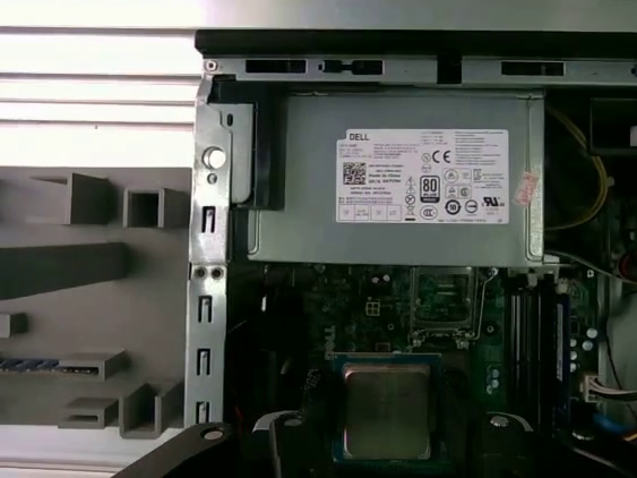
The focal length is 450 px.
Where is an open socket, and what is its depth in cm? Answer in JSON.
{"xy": [441, 304], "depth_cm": 34.1}
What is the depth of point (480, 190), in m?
0.20
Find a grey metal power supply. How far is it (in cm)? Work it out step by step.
Position in the image: (396, 171)
Endpoints: (286, 176), (541, 178)
Apparent span = √((541 − 286)² + (178 − 176)²) = 255 px
True span ≈ 11.6 cm
Distance from the camera = focal length × true span ÷ apparent span = 450 × 11.6 ÷ 255 = 20.5 cm
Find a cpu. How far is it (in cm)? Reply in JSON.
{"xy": [387, 403], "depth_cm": 15.0}
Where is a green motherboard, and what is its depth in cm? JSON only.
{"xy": [338, 308], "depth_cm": 34.3}
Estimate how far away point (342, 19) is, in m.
0.37
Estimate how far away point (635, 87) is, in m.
0.19
